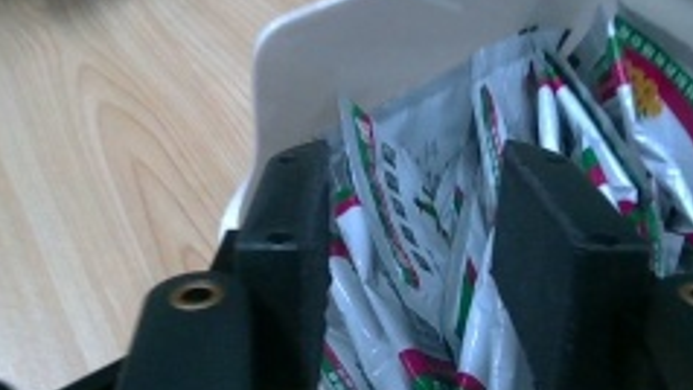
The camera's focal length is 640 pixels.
How far from the camera would you say the spot at pixel x=426, y=245 is?
A) 0.175 metres
B) 0.041 metres
C) 0.358 metres
D) 0.085 metres
A)
How far off is the spot at pixel x=115, y=344 from whoever took this picture?
A) 0.216 metres
B) 0.957 metres
C) 0.583 metres
D) 0.355 metres
A)
what depth is the spot at pixel x=187, y=339 at
A) 0.119 metres
B) 0.412 metres
C) 0.064 metres
D) 0.221 metres
C)
Estimate how far from the lens the spot at pixel x=74, y=16 is.
A) 0.642 metres
B) 0.156 metres
C) 0.317 metres
C)
Please determine how far apart the spot at pixel x=77, y=376 and the spot at pixel x=74, y=16 are.
A) 0.318 metres
B) 0.191 metres
B)
How far is it from the spot at pixel x=426, y=245 over to the spot at pixel x=187, y=339?
A) 0.117 metres
B) 0.054 metres
A)
